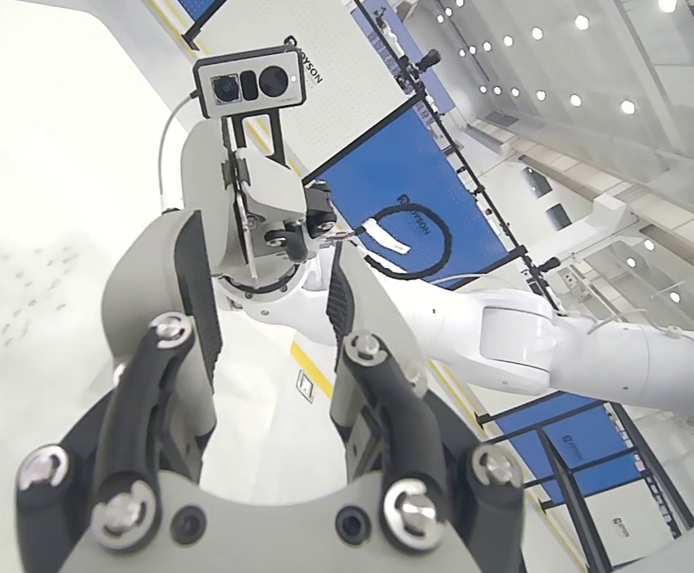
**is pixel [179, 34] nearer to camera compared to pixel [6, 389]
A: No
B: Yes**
A

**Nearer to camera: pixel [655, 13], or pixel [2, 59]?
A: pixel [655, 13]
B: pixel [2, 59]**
B

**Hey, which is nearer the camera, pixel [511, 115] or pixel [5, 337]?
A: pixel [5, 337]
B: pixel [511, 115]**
A

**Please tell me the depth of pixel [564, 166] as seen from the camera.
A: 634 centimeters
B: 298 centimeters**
A

